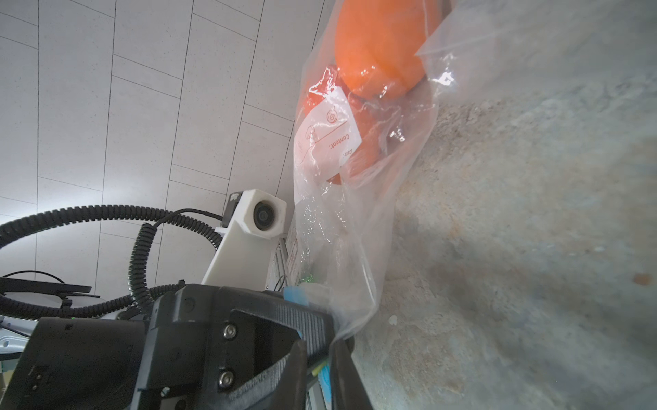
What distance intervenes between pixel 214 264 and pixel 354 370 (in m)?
0.133

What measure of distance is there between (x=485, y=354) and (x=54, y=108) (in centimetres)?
77.2

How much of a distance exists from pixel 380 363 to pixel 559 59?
7.70 inches

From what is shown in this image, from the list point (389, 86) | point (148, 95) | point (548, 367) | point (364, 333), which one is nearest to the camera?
point (548, 367)

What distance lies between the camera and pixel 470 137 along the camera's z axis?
0.456 feet

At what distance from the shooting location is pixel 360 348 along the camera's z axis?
202 mm

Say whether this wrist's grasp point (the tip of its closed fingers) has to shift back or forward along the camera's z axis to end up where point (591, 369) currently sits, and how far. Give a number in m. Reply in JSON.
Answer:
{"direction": "back", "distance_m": 0.018}

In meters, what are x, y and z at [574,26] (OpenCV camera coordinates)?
(0.110, -0.076, 0.100)

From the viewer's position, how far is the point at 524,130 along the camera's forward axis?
0.111 m

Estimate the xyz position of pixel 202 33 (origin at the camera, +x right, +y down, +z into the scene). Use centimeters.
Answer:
(-25.3, -35.8, 49.0)

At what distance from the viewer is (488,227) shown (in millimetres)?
118

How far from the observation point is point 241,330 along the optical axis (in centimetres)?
14.1

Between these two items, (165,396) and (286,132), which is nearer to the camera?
(165,396)

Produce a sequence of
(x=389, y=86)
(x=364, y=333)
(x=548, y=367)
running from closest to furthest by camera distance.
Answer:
(x=548, y=367), (x=389, y=86), (x=364, y=333)

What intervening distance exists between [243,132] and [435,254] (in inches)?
20.95

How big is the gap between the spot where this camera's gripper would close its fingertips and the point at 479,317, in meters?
0.080

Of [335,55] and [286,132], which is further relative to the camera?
[286,132]

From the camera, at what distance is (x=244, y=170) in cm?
58.5

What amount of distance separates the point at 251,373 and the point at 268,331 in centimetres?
2.2

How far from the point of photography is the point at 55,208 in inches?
20.58

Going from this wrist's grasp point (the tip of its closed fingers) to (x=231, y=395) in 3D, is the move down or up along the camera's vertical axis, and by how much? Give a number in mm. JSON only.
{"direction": "down", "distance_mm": 41}

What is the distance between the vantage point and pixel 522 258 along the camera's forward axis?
0.102 metres

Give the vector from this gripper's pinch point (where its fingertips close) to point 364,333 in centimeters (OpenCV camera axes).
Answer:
(3.7, 4.8, 10.7)

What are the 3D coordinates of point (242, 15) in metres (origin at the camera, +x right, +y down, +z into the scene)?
(-0.171, -0.398, 0.495)

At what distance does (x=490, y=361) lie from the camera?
0.346ft

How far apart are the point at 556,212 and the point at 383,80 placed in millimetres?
129

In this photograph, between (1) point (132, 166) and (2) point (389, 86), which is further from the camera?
(1) point (132, 166)
